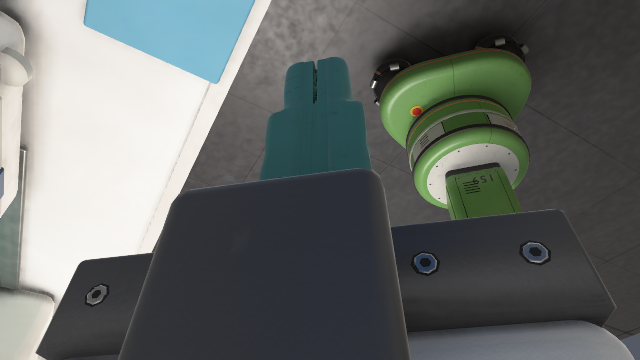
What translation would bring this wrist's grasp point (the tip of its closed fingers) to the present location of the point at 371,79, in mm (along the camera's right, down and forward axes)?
(217, -391, 1550)

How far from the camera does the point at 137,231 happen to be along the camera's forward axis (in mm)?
980

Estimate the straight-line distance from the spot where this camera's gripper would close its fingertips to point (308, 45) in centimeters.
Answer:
152.4

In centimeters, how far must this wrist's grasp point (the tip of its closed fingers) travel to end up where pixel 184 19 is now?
52.1

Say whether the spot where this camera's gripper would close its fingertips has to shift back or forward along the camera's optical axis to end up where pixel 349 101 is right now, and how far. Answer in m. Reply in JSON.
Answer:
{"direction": "back", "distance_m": 0.033}

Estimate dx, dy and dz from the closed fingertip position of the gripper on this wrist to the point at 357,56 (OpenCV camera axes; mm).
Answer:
(151, -465, 1474)

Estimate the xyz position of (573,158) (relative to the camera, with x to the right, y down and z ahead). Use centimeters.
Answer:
(127.4, -10.8, 202.8)

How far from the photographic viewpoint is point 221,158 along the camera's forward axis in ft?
6.66

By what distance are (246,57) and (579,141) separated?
1.61 metres

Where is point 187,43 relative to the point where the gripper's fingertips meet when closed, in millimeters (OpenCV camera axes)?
(-204, -176, 464)

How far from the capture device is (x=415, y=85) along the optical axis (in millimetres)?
1425

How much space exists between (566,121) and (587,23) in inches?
18.89

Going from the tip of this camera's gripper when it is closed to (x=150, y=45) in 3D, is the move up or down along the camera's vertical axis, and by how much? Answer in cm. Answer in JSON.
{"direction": "up", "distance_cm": 17.3}

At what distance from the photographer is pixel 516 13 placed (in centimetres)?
150.3

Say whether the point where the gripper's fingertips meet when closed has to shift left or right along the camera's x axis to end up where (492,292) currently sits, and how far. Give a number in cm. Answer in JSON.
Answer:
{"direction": "right", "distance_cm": 2.6}

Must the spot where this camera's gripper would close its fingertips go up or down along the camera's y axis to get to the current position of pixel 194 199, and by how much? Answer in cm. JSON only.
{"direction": "down", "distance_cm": 3.7}

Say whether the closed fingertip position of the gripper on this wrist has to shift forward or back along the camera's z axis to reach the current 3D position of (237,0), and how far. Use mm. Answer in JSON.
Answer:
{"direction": "forward", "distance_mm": 417}

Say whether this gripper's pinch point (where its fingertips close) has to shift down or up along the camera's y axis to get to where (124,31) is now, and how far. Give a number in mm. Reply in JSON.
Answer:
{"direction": "up", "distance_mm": 189}

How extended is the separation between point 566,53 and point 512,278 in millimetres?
1899

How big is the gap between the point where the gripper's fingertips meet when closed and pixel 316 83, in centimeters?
1.8
